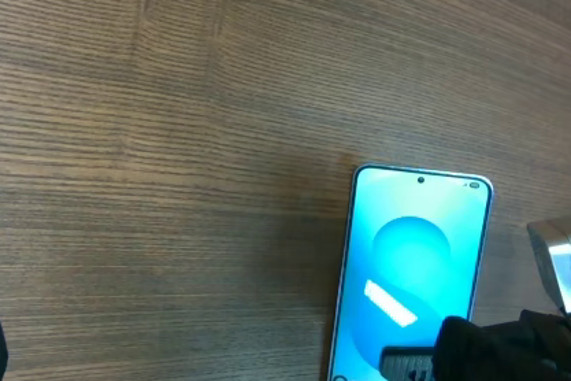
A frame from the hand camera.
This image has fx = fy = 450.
What distance along the pointing axis separates the jaws from the phone? about 4.5 inches
Where does the phone sit, left or right, with respect to the gripper? right
